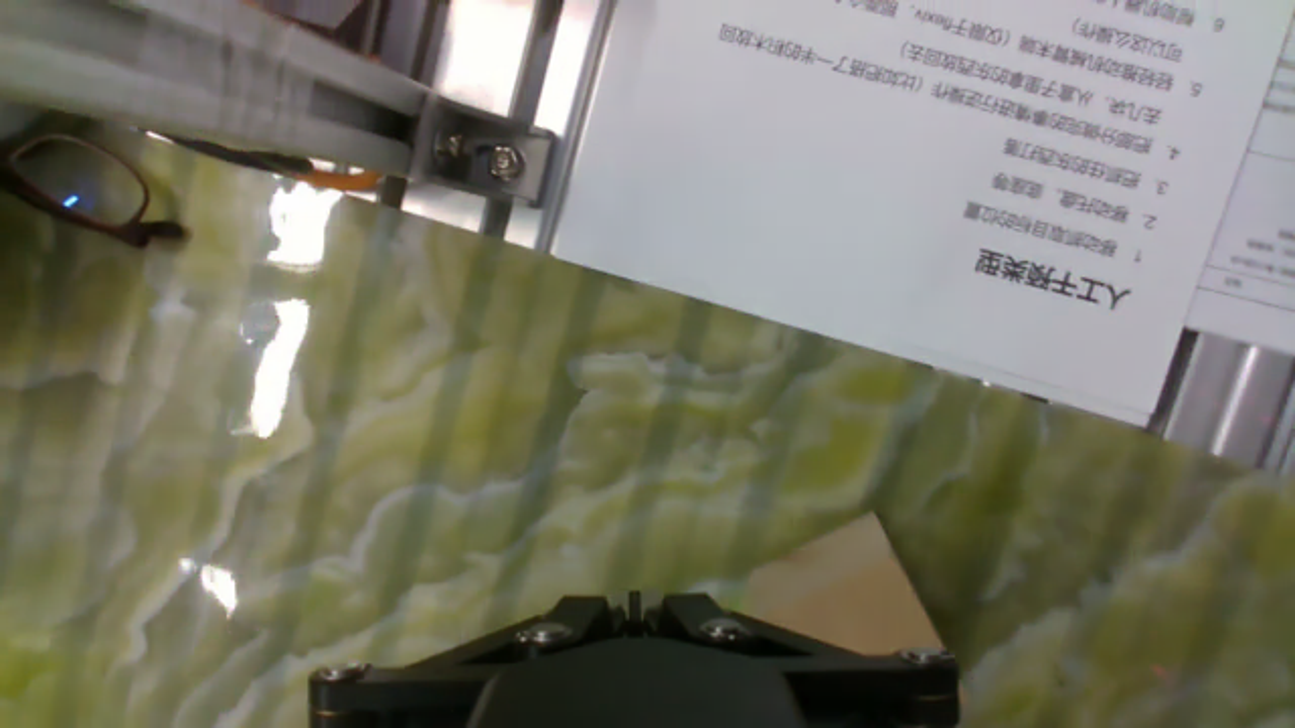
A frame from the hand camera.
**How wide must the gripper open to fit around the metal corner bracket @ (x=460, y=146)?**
about 0.027 metres

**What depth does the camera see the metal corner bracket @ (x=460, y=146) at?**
about 0.307 metres

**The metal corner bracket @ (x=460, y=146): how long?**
about 0.048 metres

